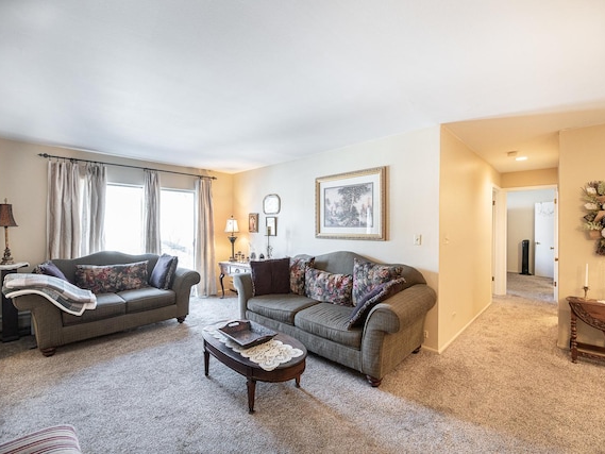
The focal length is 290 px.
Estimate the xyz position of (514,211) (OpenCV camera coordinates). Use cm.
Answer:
(588, -44, 772)

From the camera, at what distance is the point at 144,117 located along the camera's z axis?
2.95 meters

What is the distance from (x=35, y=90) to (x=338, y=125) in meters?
2.67

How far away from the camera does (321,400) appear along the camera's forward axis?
2.24 meters

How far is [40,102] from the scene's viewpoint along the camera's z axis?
2.63 metres

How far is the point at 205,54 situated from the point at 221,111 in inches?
36.7

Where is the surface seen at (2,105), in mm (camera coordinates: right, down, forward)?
(-2757, -1116, 2721)

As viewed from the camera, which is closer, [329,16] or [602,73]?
[329,16]

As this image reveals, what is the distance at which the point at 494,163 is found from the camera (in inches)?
176

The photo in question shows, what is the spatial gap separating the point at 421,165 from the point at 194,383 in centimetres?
312

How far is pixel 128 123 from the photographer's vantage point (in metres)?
3.13

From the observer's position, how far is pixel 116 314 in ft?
11.3

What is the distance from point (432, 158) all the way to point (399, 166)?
1.28 feet

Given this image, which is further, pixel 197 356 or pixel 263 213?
pixel 263 213

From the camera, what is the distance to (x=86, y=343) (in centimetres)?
334

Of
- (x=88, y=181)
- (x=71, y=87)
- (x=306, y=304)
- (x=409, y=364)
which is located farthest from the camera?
(x=88, y=181)

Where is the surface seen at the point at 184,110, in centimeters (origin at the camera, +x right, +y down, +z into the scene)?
(-112, -111, 275)

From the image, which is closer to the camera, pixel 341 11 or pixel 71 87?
pixel 341 11

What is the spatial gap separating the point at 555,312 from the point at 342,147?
4.19 metres

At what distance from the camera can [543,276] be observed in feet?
23.2

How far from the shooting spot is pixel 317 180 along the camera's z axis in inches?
168

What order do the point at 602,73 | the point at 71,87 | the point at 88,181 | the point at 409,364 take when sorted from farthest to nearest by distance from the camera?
the point at 88,181 → the point at 409,364 → the point at 71,87 → the point at 602,73

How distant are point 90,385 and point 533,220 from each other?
373 inches
